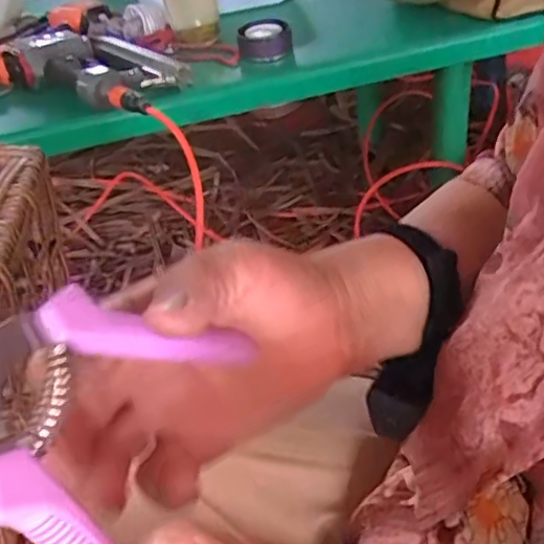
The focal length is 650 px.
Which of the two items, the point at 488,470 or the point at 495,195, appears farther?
the point at 495,195

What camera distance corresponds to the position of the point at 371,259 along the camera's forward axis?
32.8 cm

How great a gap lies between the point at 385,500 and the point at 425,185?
1.201m

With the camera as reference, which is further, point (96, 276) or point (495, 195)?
point (96, 276)

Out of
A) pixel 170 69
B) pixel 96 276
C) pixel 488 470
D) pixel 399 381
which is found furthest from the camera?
pixel 96 276

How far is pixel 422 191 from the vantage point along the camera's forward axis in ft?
5.055

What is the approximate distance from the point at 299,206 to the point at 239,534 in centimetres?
111.5

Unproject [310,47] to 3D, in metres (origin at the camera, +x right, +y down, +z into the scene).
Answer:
(0.060, -0.350, 1.000)

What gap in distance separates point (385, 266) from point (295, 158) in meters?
1.453

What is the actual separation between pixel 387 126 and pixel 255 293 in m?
1.435

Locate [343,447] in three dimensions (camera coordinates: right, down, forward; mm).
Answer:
(51, 125, 464)

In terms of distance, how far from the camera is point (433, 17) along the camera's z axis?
0.966 metres

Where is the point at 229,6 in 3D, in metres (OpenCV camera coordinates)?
(-0.075, -0.469, 1.135)

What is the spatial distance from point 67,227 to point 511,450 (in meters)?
1.421

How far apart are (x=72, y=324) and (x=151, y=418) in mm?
80

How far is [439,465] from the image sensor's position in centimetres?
31.6

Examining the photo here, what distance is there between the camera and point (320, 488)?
46.3 cm

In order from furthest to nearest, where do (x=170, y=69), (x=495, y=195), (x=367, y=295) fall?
(x=170, y=69) > (x=495, y=195) > (x=367, y=295)

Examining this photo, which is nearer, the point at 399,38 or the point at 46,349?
the point at 46,349

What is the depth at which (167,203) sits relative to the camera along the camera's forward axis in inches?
64.42

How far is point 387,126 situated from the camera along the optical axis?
1606 millimetres

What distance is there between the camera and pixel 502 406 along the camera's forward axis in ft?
0.823

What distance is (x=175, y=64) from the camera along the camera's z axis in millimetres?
924
